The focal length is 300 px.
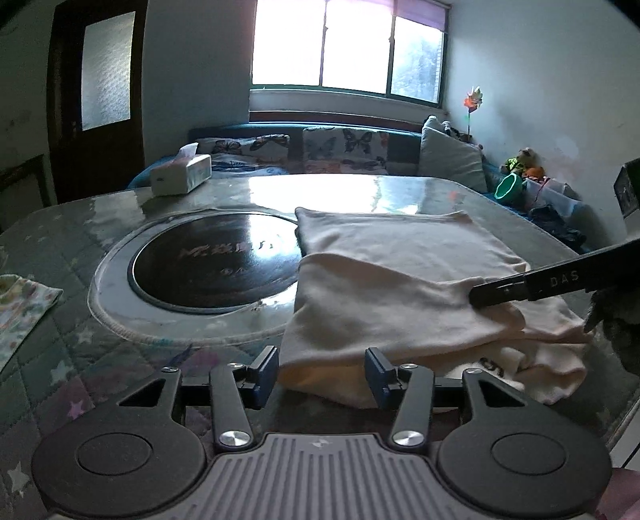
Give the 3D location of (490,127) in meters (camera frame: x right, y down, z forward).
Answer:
(1.558, -1.402, 2.155)

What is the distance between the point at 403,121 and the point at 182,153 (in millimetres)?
2762

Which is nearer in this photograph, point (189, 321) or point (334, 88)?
point (189, 321)

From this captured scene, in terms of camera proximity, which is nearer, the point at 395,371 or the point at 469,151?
the point at 395,371

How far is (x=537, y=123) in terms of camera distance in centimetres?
163.2

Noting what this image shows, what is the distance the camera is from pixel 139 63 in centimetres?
134.9

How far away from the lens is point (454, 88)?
2.46m

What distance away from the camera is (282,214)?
437 mm

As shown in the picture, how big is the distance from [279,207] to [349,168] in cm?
158.7

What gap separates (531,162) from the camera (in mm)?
1800

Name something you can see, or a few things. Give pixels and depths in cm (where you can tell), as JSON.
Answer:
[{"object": "cream garment", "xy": [400, 256], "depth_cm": 33.2}, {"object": "patterned cloth", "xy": [20, 308]}, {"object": "round black inset", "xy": [216, 264], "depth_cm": 31.0}, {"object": "table", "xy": [100, 352], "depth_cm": 18.2}, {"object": "tissue box", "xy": [182, 174], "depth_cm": 48.3}]

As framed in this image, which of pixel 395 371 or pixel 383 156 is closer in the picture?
pixel 395 371

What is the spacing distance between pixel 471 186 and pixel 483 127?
2.675 ft

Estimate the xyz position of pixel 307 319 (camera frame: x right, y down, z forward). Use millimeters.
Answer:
(-10, 26, 194)

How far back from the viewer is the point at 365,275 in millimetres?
234

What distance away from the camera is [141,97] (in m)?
1.50

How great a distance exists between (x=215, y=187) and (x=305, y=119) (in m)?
2.03

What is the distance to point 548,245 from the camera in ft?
1.43
